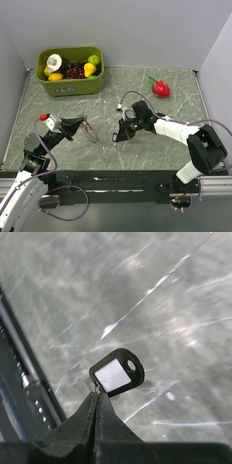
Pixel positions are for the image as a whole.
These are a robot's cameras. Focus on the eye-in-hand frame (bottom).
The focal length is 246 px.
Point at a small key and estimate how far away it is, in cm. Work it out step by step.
Pixel: (115, 374)
Edge pixels: (108, 355), (126, 391)
Size in the image = √((126 - 108)² + (391 - 355)²) = 40 px
Physical size ≈ 2.3 cm
Depth = focal length × physical size / size in the image = 246 × 2.3 / 40 = 14.1 cm
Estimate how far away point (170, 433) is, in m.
0.22
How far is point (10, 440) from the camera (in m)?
0.38
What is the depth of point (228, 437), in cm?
18.8
